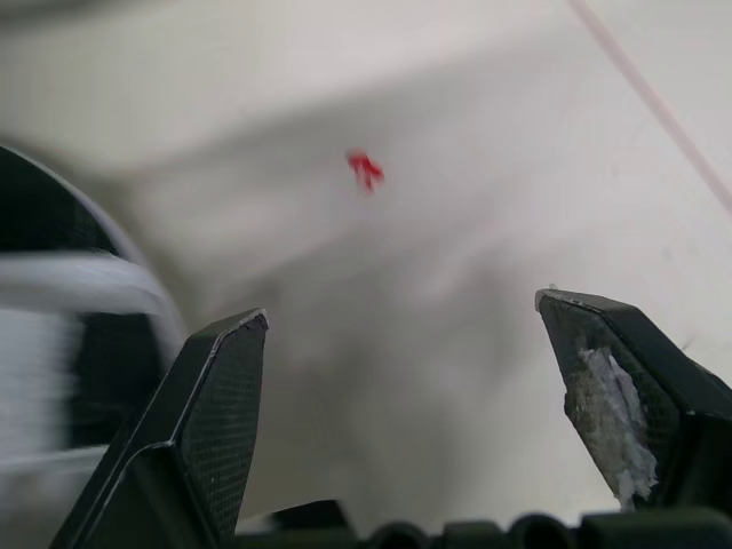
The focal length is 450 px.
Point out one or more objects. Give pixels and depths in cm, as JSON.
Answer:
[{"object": "small red scrap", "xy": [366, 168], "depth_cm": 16.8}]

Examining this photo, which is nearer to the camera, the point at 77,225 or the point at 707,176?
the point at 77,225

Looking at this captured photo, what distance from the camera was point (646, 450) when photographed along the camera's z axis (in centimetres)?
6.7

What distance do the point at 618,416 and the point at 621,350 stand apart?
1.1 centimetres

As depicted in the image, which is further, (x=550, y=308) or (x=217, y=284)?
(x=217, y=284)

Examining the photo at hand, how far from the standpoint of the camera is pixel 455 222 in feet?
0.556

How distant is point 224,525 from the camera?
70mm

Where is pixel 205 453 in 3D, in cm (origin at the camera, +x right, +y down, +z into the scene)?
(-2.5, 2.7, 6.7)

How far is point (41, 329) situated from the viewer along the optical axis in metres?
0.103

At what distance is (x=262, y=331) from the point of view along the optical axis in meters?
0.103

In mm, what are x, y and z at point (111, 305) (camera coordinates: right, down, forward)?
(-64, 7, 110)

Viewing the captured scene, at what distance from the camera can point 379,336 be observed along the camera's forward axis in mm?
146

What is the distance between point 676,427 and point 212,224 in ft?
0.431

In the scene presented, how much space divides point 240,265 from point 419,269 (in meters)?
0.061

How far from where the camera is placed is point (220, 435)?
2.85 inches

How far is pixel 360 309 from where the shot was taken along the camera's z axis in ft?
0.486

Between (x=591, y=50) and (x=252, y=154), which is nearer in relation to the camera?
(x=252, y=154)
